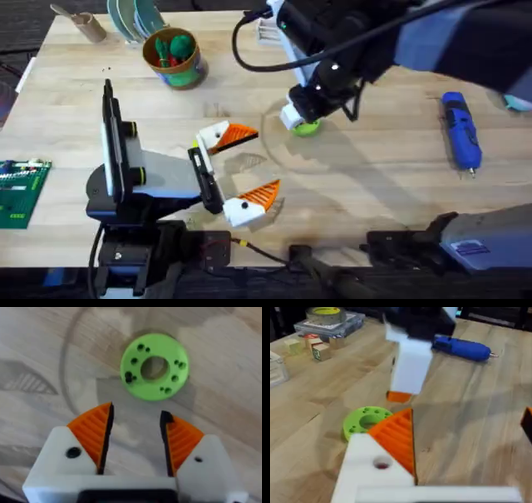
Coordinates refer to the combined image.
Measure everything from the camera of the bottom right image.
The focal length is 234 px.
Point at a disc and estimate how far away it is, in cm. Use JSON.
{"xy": [366, 421], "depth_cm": 40.3}
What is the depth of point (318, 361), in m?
0.58
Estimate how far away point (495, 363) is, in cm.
64.3
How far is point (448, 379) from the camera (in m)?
0.56
